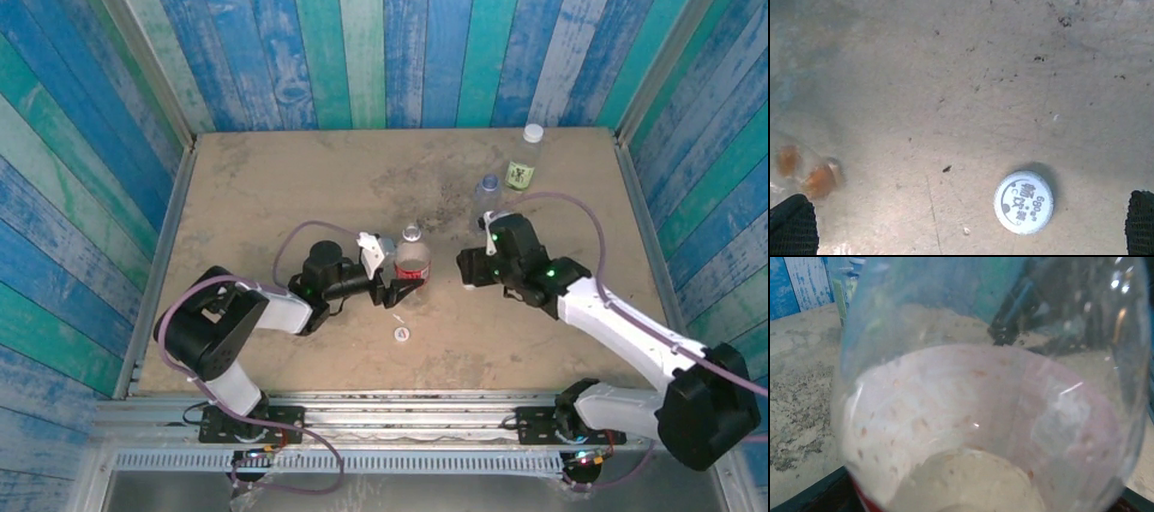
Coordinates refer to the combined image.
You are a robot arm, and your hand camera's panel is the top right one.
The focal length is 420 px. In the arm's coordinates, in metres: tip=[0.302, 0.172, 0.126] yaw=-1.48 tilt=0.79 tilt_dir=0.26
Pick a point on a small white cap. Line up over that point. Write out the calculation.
Small white cap: at (1024, 202)
Spot straight below the gripper: (1012, 205)
Gap right in the image ≈ 0.006 m
Gap up in the image ≈ 0.001 m
Image right, in the arm's axes = (cos(yaw), sin(yaw)) = (cos(-1.48), sin(-1.48)) = (0.091, -0.996)
Image up, in the arm's axes = (-sin(yaw), cos(yaw)) = (0.996, 0.091)
Move = gap right · image right + gap up · image up = 0.006 · (0.091, -0.996) + 0.001 · (0.996, 0.091) = (0.002, -0.006) m
New position = tip + move = (0.302, 0.172) + (0.002, -0.006) = (0.304, 0.166) m
Length of the move = √(0.002² + (-0.006)²) = 0.006 m
Lined up before the move (within 0.02 m)? 0.006 < 0.02, so yes
